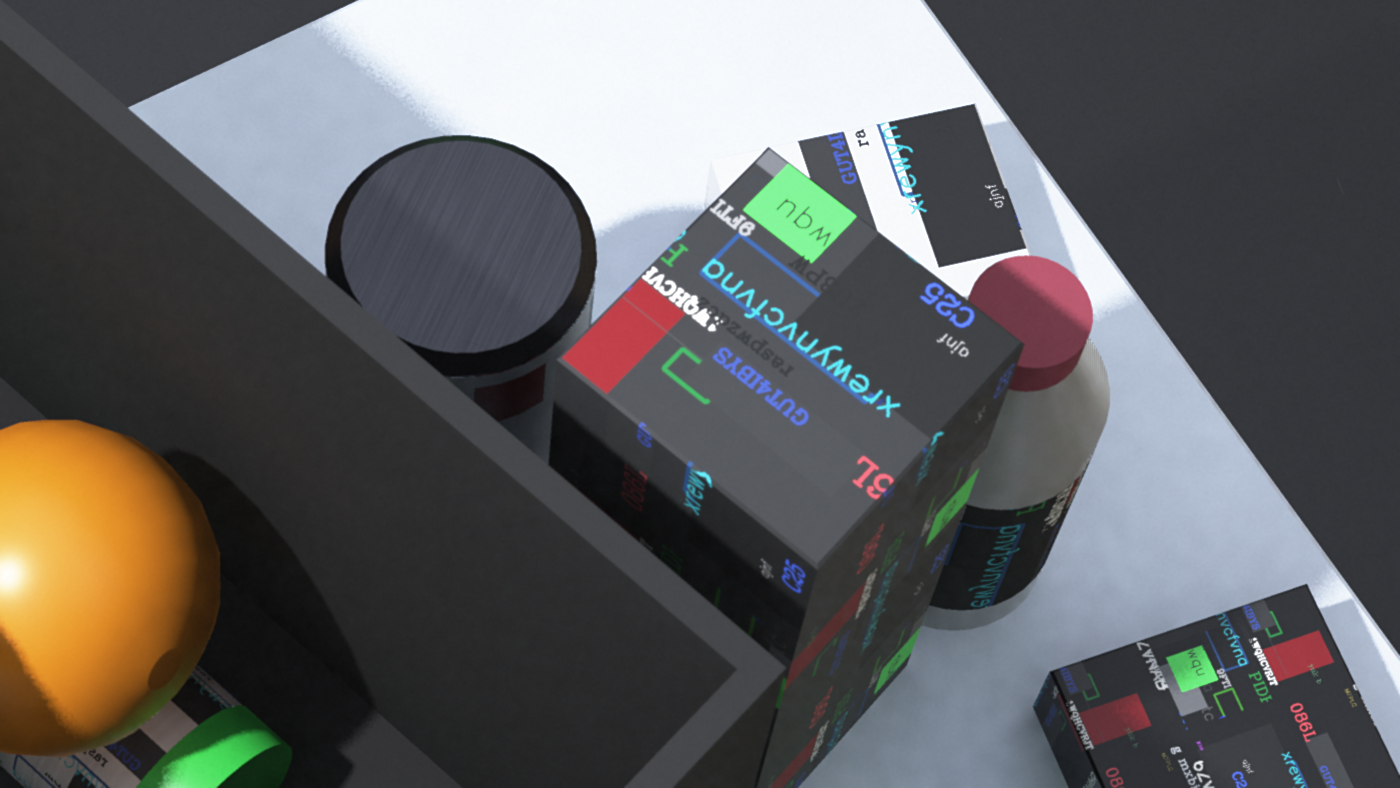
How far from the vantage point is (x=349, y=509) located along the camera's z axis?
759mm

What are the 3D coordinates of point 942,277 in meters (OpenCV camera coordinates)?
(0.067, -0.032, 0.909)

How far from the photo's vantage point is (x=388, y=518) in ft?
2.44

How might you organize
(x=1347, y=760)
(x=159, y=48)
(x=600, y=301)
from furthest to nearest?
(x=159, y=48) → (x=600, y=301) → (x=1347, y=760)

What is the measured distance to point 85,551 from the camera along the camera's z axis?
745 millimetres

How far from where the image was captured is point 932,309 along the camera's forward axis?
2.340ft

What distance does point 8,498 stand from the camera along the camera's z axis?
74.7cm

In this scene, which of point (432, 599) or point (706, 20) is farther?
point (706, 20)

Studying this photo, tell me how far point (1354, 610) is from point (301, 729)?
289mm

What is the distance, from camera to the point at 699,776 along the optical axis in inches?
25.74

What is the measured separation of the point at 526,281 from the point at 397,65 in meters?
0.18

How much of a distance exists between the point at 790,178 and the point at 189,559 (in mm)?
167

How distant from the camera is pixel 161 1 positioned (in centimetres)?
188.9

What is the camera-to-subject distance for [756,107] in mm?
960

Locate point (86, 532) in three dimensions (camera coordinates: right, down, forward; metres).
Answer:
(-0.139, 0.031, 0.746)

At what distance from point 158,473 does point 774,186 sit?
0.16 m

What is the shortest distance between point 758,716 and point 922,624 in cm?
23.6

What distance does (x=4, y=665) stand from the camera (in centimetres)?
74.3

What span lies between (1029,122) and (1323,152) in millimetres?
171

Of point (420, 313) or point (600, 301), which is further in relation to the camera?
point (600, 301)

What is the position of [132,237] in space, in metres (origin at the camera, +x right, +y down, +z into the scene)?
(-0.126, -0.035, 0.730)

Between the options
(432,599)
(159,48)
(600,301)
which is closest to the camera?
(432,599)

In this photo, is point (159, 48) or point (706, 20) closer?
point (706, 20)
